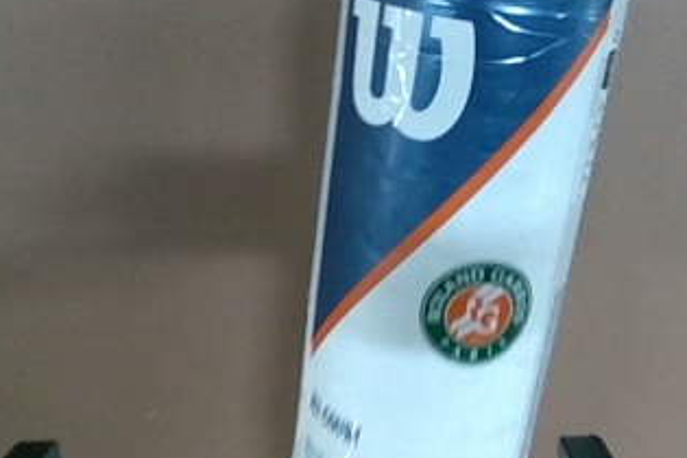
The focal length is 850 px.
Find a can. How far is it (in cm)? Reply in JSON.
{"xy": [459, 273], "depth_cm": 21.2}
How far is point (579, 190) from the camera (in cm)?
21.9
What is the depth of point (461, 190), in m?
0.20
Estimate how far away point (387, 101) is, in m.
0.20
